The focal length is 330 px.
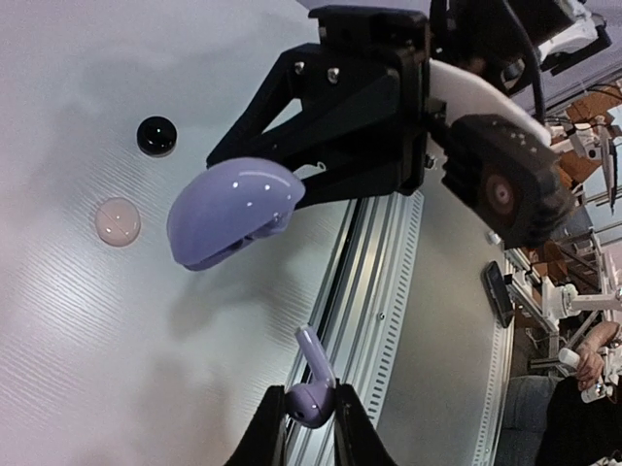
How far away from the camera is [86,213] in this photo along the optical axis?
0.976 ft

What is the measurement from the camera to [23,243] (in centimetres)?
25.0

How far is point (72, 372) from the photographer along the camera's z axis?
0.806 feet

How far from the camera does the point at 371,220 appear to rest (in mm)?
534

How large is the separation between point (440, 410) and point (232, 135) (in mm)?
593

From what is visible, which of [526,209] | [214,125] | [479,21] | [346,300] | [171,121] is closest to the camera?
[526,209]

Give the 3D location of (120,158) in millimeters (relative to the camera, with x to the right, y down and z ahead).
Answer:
(-216, -80, 334)

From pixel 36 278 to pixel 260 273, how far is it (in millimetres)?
258

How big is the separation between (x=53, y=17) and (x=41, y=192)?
11.01 inches

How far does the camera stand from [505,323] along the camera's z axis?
2.325 feet

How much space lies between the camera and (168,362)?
1.001 feet

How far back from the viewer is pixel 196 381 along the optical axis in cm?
31.5

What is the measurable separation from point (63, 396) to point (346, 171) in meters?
0.328

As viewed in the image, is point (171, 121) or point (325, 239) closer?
point (171, 121)

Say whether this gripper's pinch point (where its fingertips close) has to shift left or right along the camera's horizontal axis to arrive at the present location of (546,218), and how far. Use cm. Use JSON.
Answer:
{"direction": "right", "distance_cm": 8.1}

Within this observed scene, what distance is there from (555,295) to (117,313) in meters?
1.191

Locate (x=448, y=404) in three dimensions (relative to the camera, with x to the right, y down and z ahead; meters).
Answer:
(0.262, 0.329, 0.523)

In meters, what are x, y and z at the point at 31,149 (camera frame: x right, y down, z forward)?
(-0.308, -0.089, 0.273)

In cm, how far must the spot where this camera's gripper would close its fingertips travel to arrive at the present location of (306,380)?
32.6

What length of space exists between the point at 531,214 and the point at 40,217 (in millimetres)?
392

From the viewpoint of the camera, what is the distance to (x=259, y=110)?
13.9cm

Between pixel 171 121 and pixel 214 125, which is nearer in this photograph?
pixel 171 121

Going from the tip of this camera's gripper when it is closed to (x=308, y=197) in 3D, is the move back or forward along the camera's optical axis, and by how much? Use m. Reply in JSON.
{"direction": "forward", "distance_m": 0.051}

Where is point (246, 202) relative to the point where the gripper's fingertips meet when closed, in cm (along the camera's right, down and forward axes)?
(-1.8, -6.0, 0.3)

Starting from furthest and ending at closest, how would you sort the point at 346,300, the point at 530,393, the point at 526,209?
the point at 530,393 > the point at 346,300 > the point at 526,209

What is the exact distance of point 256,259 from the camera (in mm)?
399

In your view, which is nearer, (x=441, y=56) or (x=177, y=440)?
(x=441, y=56)
